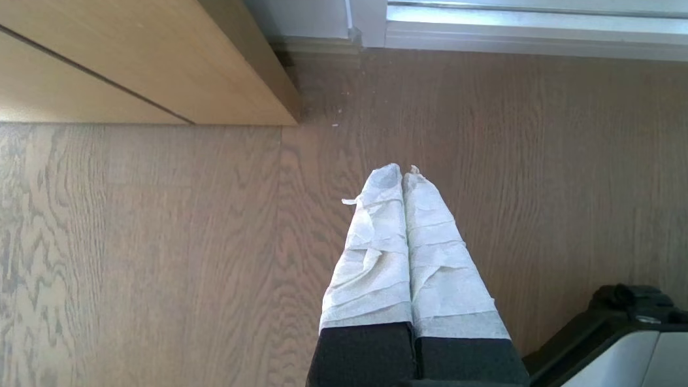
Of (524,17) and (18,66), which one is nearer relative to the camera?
(18,66)

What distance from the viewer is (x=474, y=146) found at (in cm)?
64.7

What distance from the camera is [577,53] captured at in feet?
2.08

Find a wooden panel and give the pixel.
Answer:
(101, 45)

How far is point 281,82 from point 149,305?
0.41 metres

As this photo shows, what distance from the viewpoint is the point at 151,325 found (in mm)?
660

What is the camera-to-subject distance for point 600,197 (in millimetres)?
632

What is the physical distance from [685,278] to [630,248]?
9.4 cm

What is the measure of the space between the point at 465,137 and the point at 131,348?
24.11 inches

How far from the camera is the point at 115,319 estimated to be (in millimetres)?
665

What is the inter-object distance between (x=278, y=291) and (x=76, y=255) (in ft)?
1.07

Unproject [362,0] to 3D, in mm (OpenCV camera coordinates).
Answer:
(22, -234, 517)

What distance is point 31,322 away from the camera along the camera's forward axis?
67.9 cm

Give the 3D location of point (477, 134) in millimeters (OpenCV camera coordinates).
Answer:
(205, -89, 647)

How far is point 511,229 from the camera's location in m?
0.64

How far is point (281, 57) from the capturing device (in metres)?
0.64

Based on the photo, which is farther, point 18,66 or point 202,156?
point 202,156
